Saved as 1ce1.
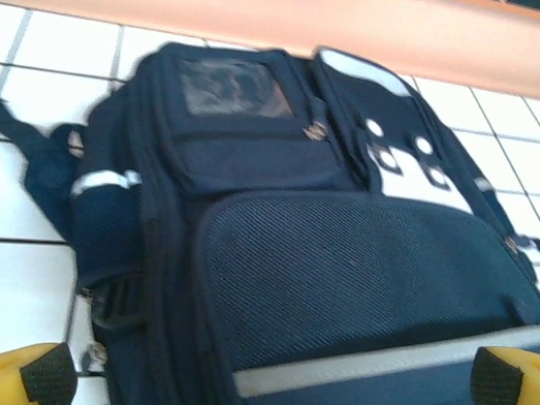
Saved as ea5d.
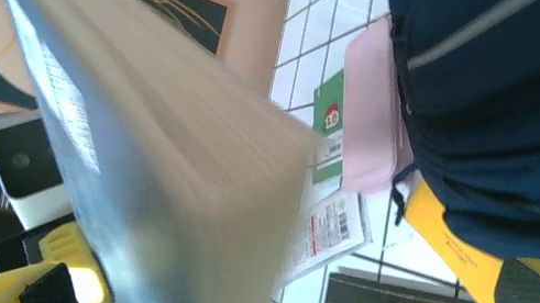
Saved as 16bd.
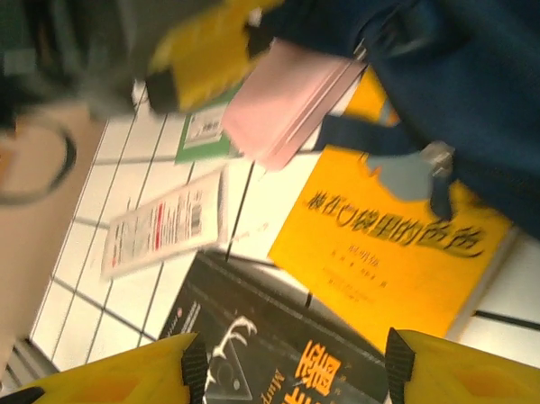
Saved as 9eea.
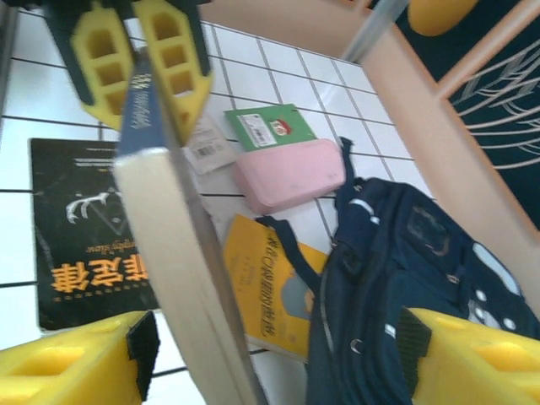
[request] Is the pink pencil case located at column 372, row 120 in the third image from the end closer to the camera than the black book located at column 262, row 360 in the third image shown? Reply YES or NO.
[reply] NO
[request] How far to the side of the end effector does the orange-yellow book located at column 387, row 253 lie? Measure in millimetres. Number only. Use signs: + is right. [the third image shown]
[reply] 57
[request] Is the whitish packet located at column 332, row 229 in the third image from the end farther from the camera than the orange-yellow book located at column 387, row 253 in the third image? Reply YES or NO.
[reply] YES
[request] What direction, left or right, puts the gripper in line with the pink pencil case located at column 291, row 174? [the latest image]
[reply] right
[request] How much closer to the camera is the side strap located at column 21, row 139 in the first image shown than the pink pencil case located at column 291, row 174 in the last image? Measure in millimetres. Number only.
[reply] 135
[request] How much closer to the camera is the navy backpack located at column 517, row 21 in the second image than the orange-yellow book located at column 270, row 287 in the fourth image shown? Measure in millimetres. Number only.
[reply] 121
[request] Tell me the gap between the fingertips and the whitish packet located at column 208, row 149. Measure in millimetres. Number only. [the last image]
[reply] 401
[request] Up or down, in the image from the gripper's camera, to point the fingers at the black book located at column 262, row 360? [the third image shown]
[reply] down
